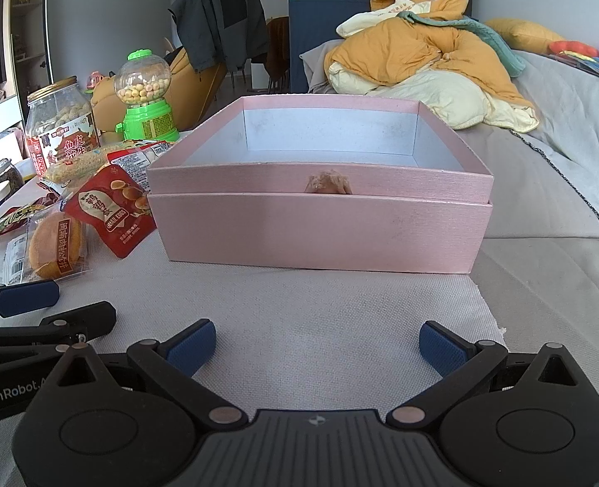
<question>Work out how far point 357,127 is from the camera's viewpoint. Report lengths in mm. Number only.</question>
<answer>311</answer>
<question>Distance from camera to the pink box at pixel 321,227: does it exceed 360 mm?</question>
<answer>No.</answer>
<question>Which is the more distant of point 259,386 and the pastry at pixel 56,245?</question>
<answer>pastry at pixel 56,245</answer>
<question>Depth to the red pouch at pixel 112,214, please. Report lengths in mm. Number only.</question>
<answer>207</answer>
